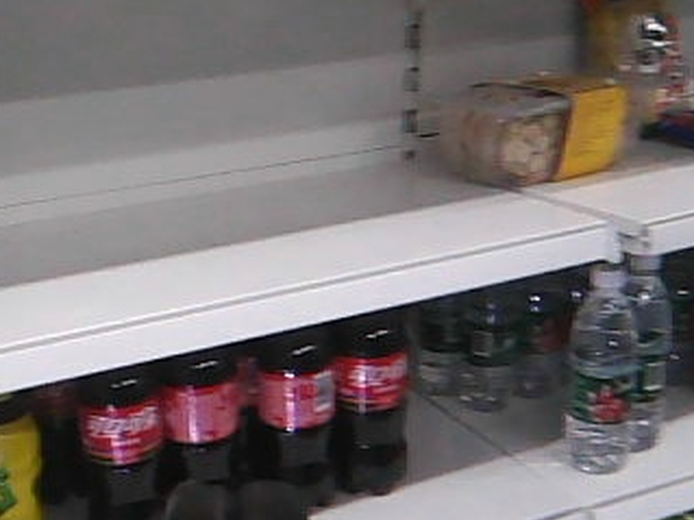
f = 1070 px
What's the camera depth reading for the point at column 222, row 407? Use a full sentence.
The point at column 222, row 407 lies at roughly 1018 mm from the camera.
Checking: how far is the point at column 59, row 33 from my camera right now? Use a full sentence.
The point at column 59, row 33 lies at roughly 1054 mm from the camera.
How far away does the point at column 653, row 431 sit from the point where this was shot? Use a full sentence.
The point at column 653, row 431 sits 1210 mm from the camera.
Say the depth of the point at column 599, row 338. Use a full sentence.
From where the picture was taken, the point at column 599, row 338 is about 1128 mm away.
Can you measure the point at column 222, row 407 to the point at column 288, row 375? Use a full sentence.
The actual distance between the point at column 222, row 407 and the point at column 288, row 375 is close to 70 mm.
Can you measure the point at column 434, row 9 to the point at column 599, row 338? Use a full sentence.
The estimated distance from the point at column 599, row 338 to the point at column 434, row 9 is 411 mm.
